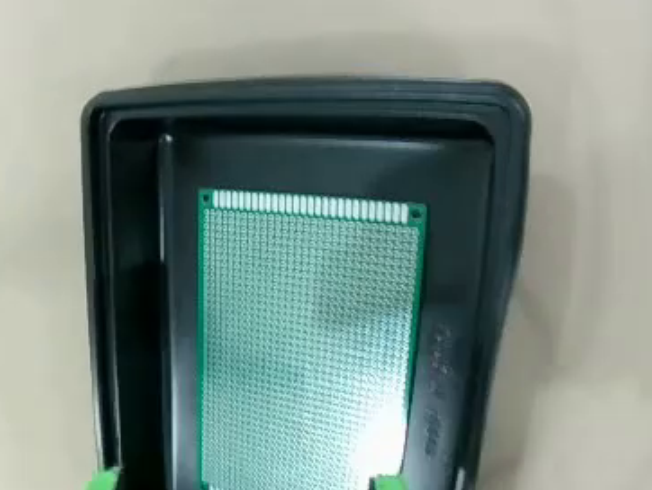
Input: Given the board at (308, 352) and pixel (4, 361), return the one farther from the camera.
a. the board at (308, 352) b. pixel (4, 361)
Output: b.
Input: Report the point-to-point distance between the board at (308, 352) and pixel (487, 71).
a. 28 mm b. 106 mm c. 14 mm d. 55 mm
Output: b.
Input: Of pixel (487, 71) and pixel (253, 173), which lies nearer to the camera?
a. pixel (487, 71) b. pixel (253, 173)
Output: a.
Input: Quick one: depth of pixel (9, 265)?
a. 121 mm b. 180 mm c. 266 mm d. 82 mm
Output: c.
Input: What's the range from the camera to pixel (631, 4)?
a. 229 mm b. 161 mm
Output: b.
